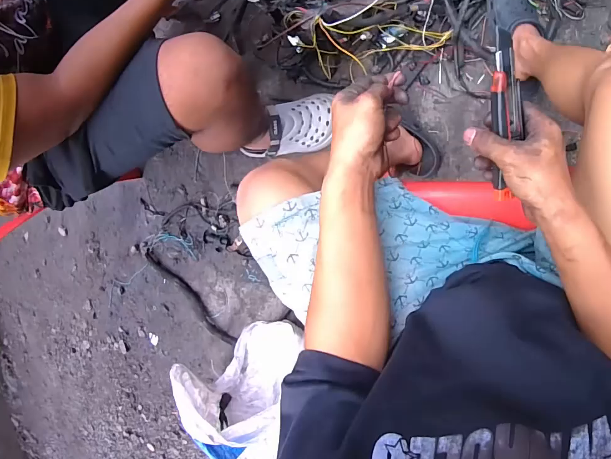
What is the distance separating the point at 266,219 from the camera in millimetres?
414

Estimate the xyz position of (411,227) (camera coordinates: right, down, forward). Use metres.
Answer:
(0.118, -0.002, 0.417)

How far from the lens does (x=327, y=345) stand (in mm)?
346

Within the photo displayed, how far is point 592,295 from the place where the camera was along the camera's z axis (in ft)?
0.809

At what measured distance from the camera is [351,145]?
1.142ft

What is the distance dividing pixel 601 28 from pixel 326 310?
0.874 m

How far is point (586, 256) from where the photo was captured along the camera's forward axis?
24.7 centimetres

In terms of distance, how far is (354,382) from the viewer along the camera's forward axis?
1.062 feet

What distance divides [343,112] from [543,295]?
25.7 cm

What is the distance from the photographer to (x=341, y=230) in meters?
0.354

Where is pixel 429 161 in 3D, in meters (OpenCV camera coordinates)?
(0.257, -0.143, 0.764)

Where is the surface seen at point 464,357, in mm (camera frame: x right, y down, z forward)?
(134, 115, 302)

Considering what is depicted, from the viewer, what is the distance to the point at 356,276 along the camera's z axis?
1.145 ft

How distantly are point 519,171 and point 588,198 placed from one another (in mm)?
117

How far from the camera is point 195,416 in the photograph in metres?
0.837

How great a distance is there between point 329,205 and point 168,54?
0.946ft

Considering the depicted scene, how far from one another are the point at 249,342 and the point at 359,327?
794 millimetres

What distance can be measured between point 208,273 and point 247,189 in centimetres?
75.0
